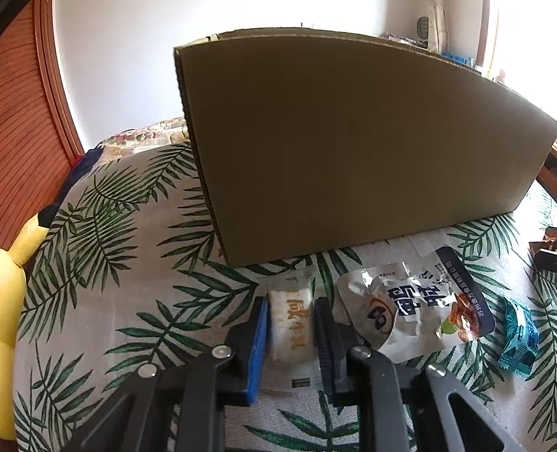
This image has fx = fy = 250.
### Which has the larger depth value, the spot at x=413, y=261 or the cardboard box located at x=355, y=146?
spot at x=413, y=261

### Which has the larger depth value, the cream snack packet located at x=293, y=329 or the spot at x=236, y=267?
spot at x=236, y=267

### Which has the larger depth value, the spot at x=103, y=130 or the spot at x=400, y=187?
spot at x=103, y=130

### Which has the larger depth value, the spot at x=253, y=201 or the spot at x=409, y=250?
spot at x=409, y=250

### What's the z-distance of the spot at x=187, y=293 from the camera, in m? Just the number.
0.135

